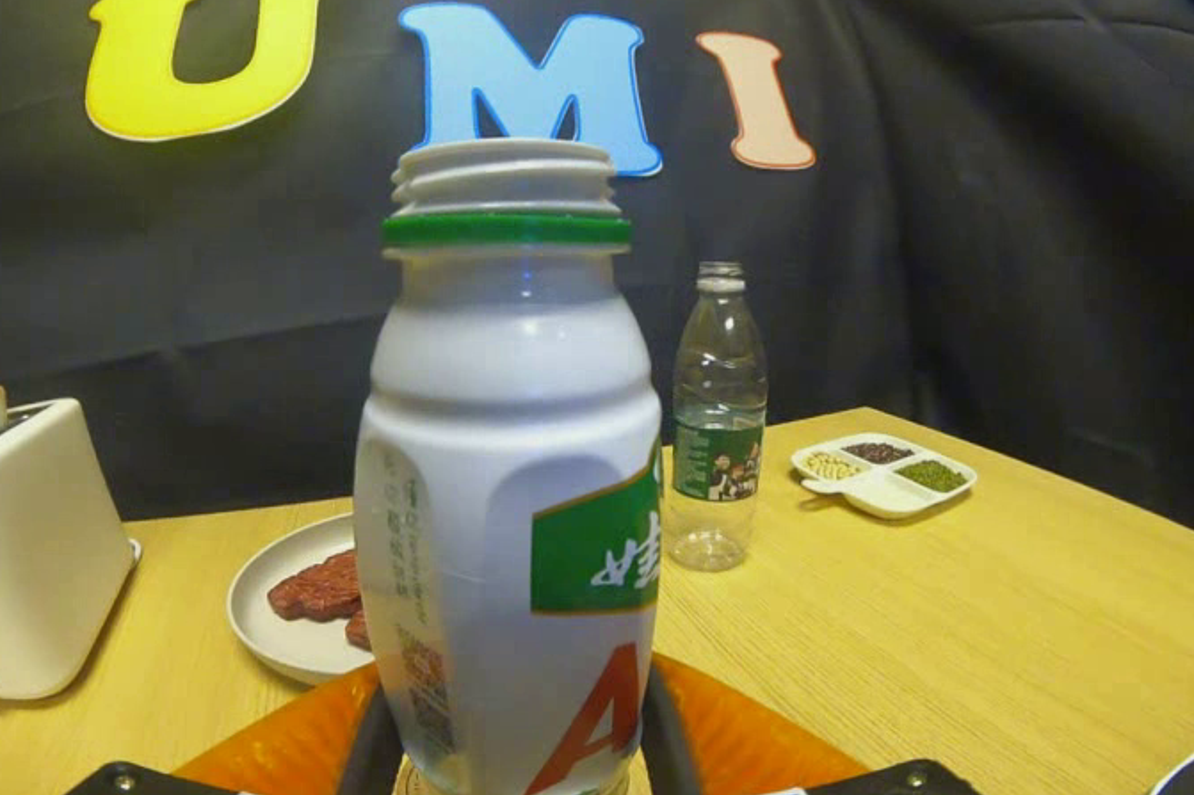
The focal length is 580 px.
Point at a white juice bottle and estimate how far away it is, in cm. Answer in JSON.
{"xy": [509, 481], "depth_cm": 8.2}
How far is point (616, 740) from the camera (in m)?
0.109
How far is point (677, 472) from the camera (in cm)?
37.2
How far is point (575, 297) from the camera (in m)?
0.085
